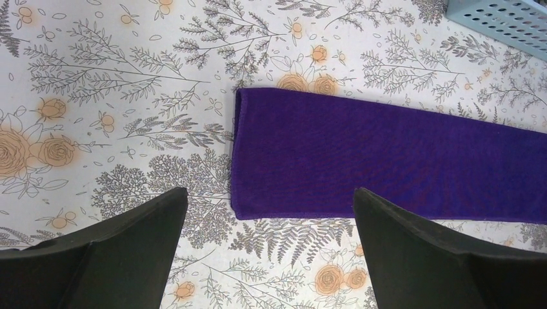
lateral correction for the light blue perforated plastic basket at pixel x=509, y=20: right
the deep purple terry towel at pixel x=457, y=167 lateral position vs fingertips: right by 10.2 inches
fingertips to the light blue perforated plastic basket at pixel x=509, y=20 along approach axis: 10.6 inches
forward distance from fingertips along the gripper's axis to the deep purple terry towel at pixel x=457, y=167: 6.3 inches
